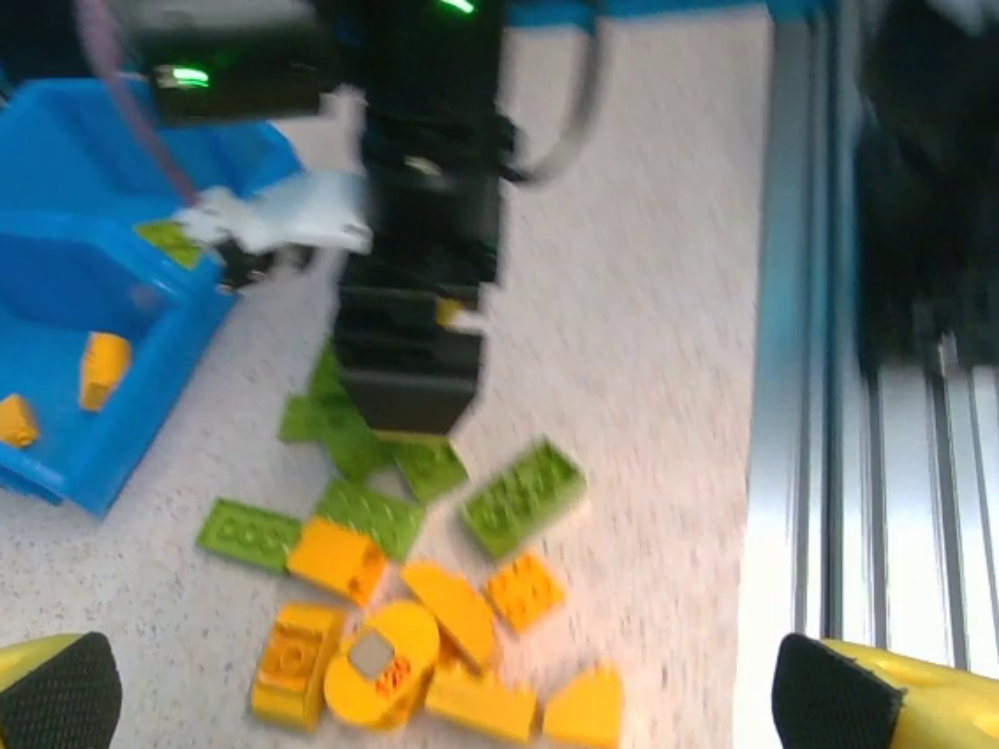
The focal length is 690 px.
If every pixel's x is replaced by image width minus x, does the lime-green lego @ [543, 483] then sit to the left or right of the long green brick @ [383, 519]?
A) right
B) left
B) left
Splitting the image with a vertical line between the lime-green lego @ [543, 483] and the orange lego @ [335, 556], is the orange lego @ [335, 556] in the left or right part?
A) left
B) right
A) left
